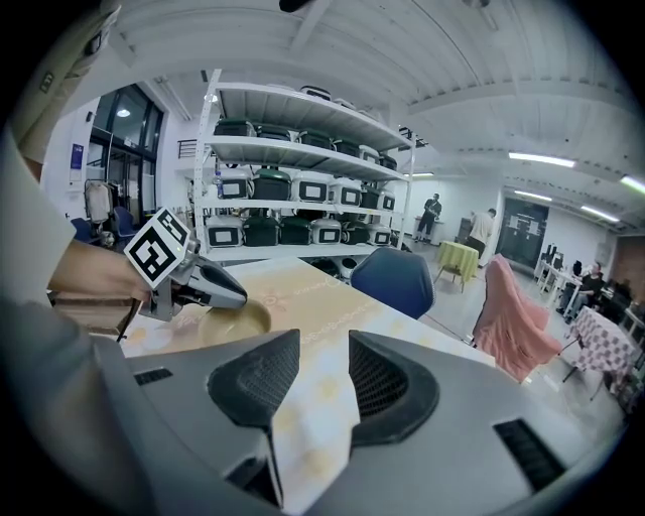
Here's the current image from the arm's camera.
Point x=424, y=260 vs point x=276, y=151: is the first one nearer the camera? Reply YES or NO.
YES
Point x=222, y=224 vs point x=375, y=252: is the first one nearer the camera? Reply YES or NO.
NO
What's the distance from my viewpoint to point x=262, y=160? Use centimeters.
Looking through the camera, point x=262, y=160 is about 128.3 centimeters away.
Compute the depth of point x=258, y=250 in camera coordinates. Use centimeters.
Seen from the camera, point x=258, y=250 lies at a depth of 117.2 centimeters.
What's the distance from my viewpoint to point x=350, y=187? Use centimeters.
From where the picture was taken, point x=350, y=187 is about 125.8 centimeters away.
